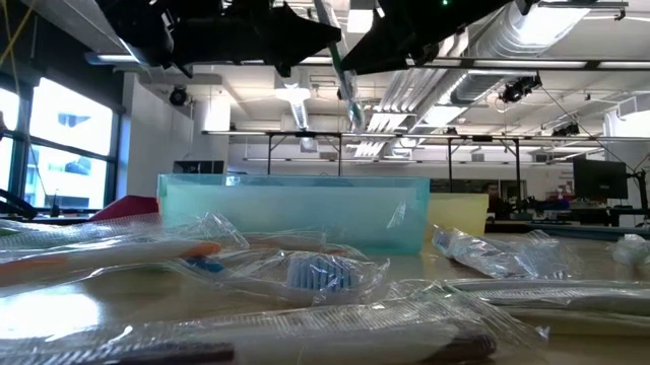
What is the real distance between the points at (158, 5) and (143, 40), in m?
0.045
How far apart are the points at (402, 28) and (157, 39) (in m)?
0.295
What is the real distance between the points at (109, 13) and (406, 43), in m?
0.350
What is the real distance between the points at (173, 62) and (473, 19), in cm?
36.6
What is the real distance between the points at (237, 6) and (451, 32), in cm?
26.2
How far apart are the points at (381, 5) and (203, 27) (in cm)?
22.6
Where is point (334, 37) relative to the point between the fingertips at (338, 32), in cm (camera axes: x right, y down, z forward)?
-0.6, 0.8, -0.5
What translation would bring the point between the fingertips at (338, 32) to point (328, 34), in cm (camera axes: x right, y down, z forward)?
-1.4, 0.7, -1.0
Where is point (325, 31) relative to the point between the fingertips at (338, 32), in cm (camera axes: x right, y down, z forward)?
-1.7, 0.4, -1.2
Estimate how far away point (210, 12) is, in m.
0.442
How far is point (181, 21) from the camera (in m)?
0.416
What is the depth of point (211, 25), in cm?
41.3
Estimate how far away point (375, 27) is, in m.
0.377
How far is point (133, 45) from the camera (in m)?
0.400
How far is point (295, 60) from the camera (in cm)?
45.6
